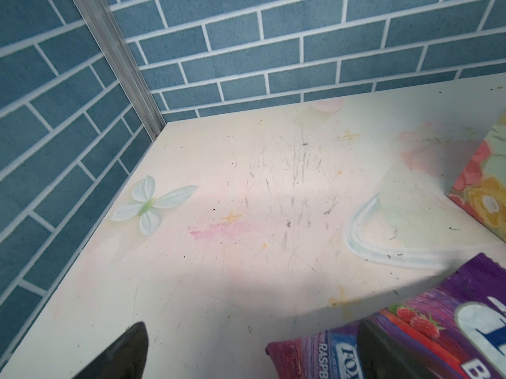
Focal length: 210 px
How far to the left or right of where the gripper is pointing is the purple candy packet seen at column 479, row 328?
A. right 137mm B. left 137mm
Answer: A
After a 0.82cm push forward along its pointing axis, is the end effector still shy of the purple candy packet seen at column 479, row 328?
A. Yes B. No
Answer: A
